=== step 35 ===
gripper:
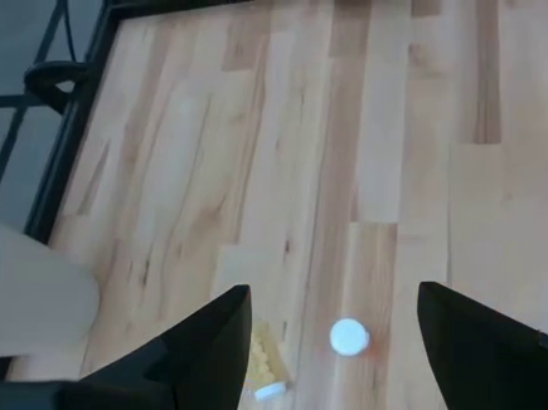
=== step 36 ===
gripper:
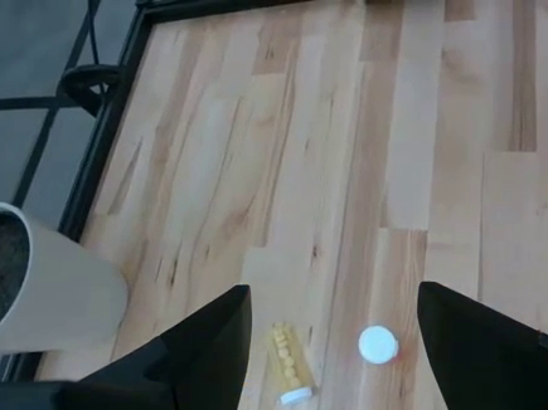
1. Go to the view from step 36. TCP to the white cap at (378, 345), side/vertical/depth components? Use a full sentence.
Getting the fingertips onto the white cap at (378, 345) requires moving 49 millimetres right, 121 millimetres down and 150 millimetres forward.
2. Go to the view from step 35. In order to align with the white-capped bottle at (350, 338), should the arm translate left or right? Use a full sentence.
To line up with the white-capped bottle at (350, 338), the gripper must shift right.
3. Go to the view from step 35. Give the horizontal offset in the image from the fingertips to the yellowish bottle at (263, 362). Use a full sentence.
Centering the tool tip on the yellowish bottle at (263, 362) calls for a sideways translation of 39 millimetres left.
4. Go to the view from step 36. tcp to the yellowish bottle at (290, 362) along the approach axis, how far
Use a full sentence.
The remaining forward travel before the fingers are even with the yellowish bottle at (290, 362) is 208 millimetres.
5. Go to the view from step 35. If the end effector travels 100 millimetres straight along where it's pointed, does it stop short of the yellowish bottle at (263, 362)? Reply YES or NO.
YES
